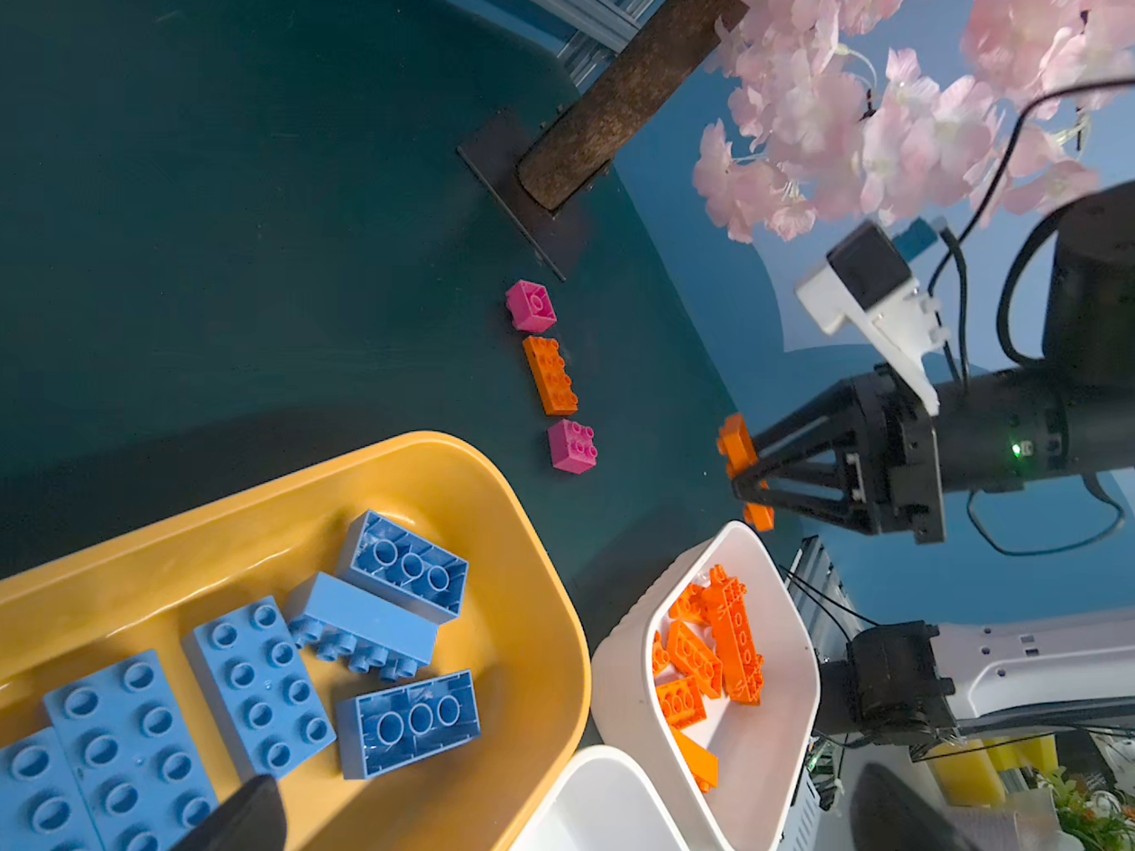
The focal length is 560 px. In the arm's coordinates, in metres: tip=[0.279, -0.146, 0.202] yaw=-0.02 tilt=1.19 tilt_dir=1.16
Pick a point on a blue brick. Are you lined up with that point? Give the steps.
Blue brick: pixel (408, 722)
Where the gripper would land if lowered vertically: (200, 832)
Gap right in the picture: about 0.069 m
Gap up in the picture: about 0.041 m
Picture right, in the arm's axes = (cos(yaw), sin(yaw)) = (cos(-0.02), sin(-0.02)) = (1.000, -0.020)
Picture up, in the arm's axes = (-sin(yaw), cos(yaw)) = (0.020, 1.000)
Move = gap right * picture right + gap up * picture up = 0.069 * (1.000, -0.020) + 0.041 * (0.020, 1.000) = (0.070, 0.040) m
Goal = tip + move = (0.279, -0.146) + (0.070, 0.040) = (0.349, -0.106) m
Length of the move = sqrt(0.070^2 + 0.040^2) = 0.081 m
Lined up (within 0.02 m)? 0.081 >= 0.02, so no
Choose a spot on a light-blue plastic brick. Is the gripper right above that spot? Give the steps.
Light-blue plastic brick: pixel (2, 817)
Where the gripper would land if lowered vertically: (200, 832)
Gap right in the picture: about -0.060 m
Gap up in the picture: about 0.002 m
Picture right, in the arm's axes = (cos(yaw), sin(yaw)) = (cos(-0.02), sin(-0.02)) = (1.000, -0.020)
Picture up, in the arm's axes = (-sin(yaw), cos(yaw)) = (0.020, 1.000)
Move = gap right * picture right + gap up * picture up = -0.060 * (1.000, -0.020) + 0.002 * (0.020, 1.000) = (-0.060, 0.003) m
Goal = tip + move = (0.279, -0.146) + (-0.060, 0.003) = (0.219, -0.143) m
Length of the move = sqrt((-0.060)^2 + 0.003^2) = 0.060 m
Lined up (within 0.02 m)? 0.060 >= 0.02, so no
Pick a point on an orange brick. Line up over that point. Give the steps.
Orange brick: pixel (559, 402)
Where the gripper would land if lowered vertically: (200, 832)
Gap right in the picture: about 0.171 m
Gap up in the picture: about 0.275 m
Picture right, in the arm's axes = (cos(yaw), sin(yaw)) = (cos(-0.02), sin(-0.02)) = (1.000, -0.020)
Picture up, in the arm's axes = (-sin(yaw), cos(yaw)) = (0.020, 1.000)
Move = gap right * picture right + gap up * picture up = 0.171 * (1.000, -0.020) + 0.275 * (0.020, 1.000) = (0.177, 0.272) m
Goal = tip + move = (0.279, -0.146) + (0.177, 0.272) = (0.456, 0.126) m
Length of the move = sqrt(0.177^2 + 0.272^2) = 0.325 m
Lined up to begin with (within 0.02 m)? 0.325 >= 0.02, so no
